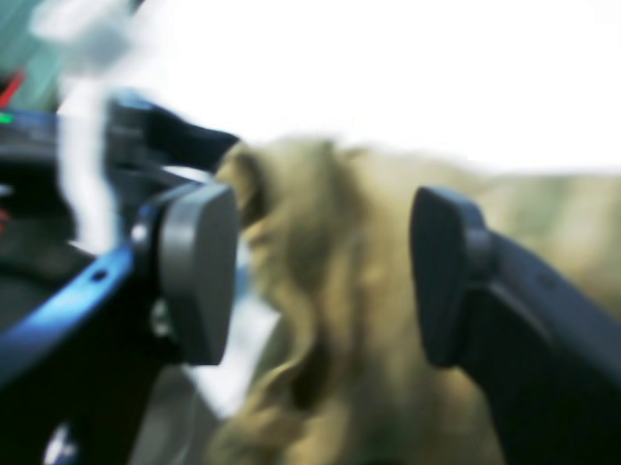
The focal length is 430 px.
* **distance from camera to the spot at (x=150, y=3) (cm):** 44
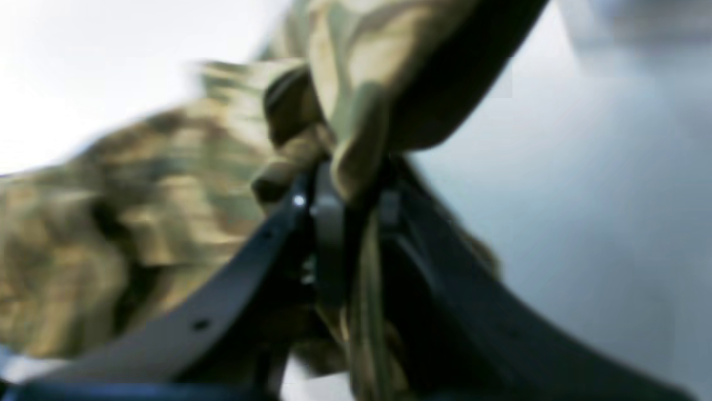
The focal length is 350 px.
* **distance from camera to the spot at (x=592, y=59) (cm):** 18
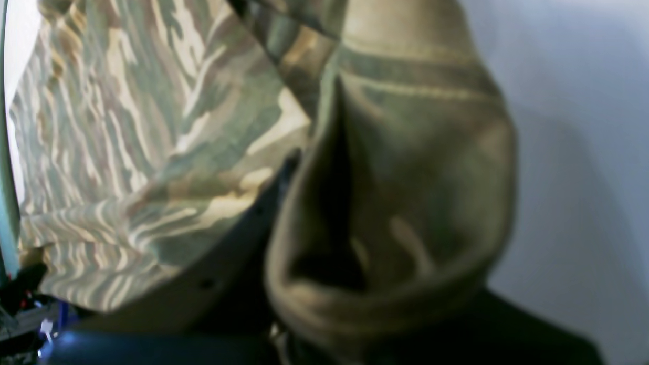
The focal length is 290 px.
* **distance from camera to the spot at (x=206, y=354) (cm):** 4
